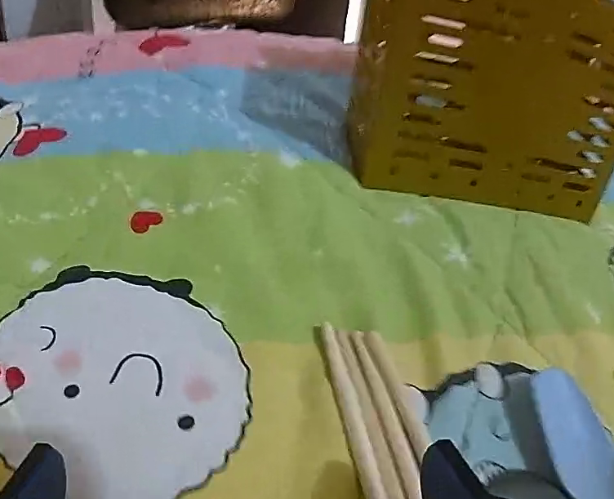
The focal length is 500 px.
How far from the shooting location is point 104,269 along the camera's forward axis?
187 mm

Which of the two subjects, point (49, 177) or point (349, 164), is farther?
point (349, 164)

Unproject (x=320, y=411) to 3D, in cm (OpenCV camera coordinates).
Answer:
(0.5, 5.1, 15.6)

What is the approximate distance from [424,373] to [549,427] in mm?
49

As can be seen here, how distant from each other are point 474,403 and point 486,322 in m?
0.040

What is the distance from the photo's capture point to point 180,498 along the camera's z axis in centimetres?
12.6

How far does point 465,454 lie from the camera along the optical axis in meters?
0.150

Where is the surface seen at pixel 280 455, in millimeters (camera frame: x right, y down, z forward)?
(-7, 61, 142)

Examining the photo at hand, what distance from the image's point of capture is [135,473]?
12.9cm

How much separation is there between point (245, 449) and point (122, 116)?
21.3cm

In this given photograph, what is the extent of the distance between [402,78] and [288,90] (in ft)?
0.380

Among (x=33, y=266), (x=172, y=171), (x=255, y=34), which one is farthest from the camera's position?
(x=255, y=34)

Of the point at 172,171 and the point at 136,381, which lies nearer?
the point at 136,381

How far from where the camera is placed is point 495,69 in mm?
220

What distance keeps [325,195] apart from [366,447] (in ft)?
0.424

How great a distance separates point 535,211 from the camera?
0.895 feet

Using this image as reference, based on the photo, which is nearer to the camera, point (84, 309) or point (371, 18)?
point (84, 309)

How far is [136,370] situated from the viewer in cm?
15.6

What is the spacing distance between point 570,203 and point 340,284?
0.544 ft

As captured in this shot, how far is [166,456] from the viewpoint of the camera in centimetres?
13.5

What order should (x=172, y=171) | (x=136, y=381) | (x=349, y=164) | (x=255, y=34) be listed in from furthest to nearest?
1. (x=255, y=34)
2. (x=349, y=164)
3. (x=172, y=171)
4. (x=136, y=381)

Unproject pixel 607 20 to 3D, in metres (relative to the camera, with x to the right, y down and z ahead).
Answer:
(0.151, -0.116, 0.198)

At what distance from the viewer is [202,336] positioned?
17.1 cm
